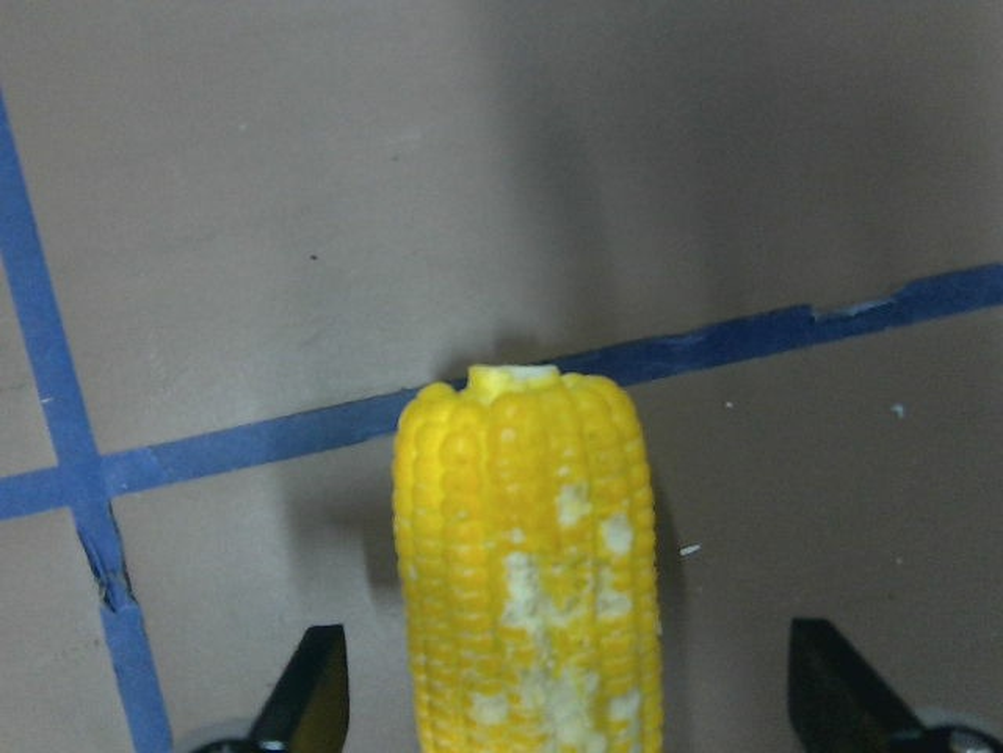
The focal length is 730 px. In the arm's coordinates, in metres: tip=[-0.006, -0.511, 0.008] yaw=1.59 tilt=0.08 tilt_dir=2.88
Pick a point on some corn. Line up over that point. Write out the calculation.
Corn: pixel (524, 521)
Going straight down, the gripper lands at: (562, 640)
Offset right in the image ≈ -0.009 m
Offset up in the image ≈ 0.034 m
Image right, in the arm's axes = (cos(yaw), sin(yaw)) = (cos(1.59), sin(1.59)) = (-0.019, 1.000)
Image up, in the arm's axes = (-sin(yaw), cos(yaw)) = (-1.000, -0.019)
Move = offset right × image right + offset up × image up = -0.009 × (-0.019, 1.000) + 0.034 × (-1.000, -0.019) = (-0.034, -0.010) m
Target = tip + move = (-0.006, -0.511) + (-0.034, -0.010) = (-0.040, -0.521) m
Length of the move = √((-0.034)² + (-0.010)²) = 0.035 m
Lined up before the move (within 0.02 m)? 0.035 ≥ 0.02, so no
